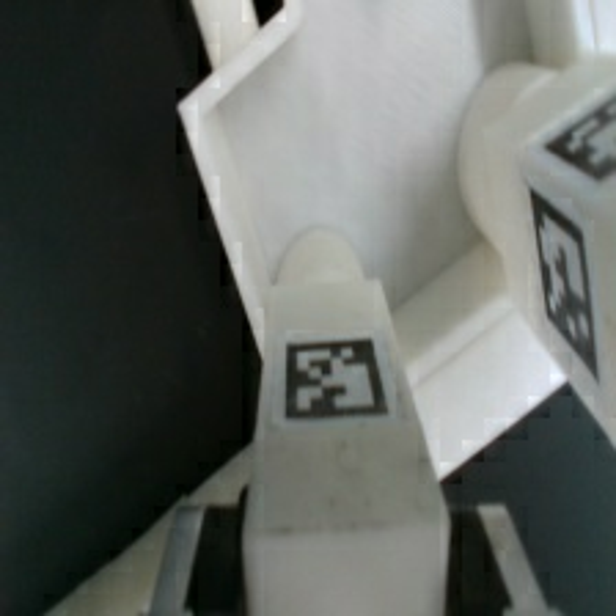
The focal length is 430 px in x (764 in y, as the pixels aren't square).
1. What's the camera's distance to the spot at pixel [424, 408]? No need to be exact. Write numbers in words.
fourteen centimetres
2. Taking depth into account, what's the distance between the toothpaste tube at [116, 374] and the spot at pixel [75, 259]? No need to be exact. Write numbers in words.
not found
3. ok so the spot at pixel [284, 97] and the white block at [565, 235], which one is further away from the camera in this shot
the spot at pixel [284, 97]
